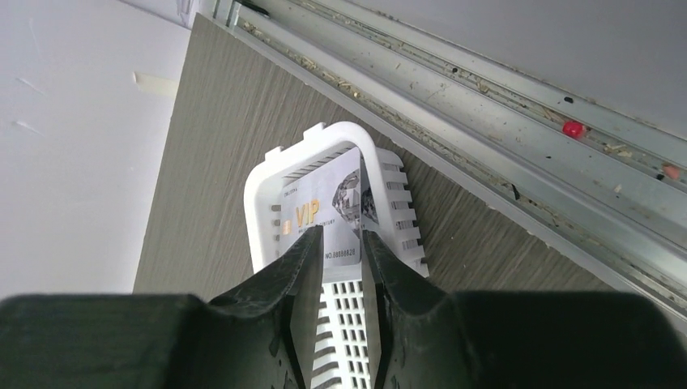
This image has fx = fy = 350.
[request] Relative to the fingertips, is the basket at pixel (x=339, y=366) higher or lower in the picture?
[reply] lower
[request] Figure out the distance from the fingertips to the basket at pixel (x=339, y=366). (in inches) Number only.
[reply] 4.7
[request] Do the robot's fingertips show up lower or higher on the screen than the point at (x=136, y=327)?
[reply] higher
